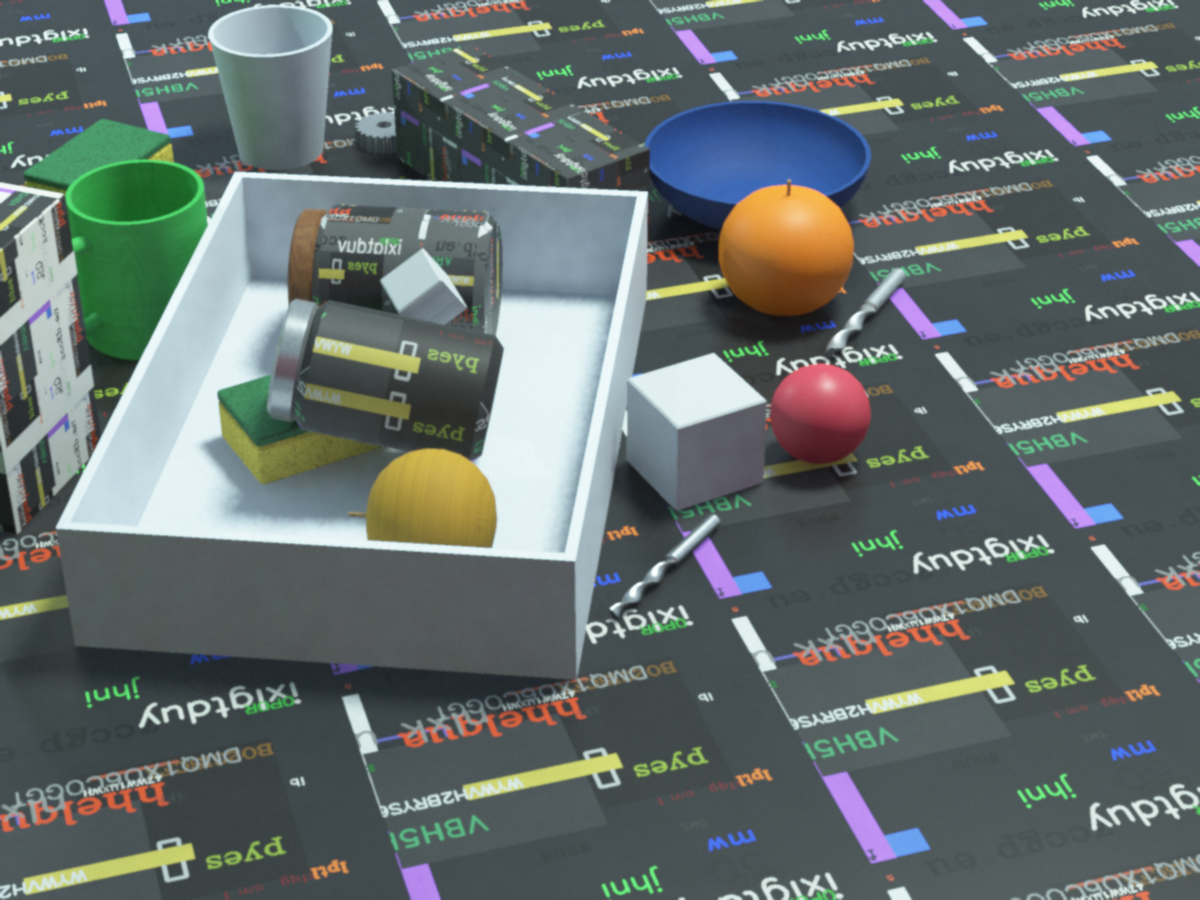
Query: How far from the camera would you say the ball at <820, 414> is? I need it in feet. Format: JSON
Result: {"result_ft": 4.3}
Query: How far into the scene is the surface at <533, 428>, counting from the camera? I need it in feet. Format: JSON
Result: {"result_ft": 4.5}
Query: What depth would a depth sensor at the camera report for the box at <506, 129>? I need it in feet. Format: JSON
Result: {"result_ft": 5.1}
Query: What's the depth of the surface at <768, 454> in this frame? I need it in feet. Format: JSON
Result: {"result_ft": 4.5}
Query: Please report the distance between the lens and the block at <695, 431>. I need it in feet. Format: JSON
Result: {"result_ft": 4.3}
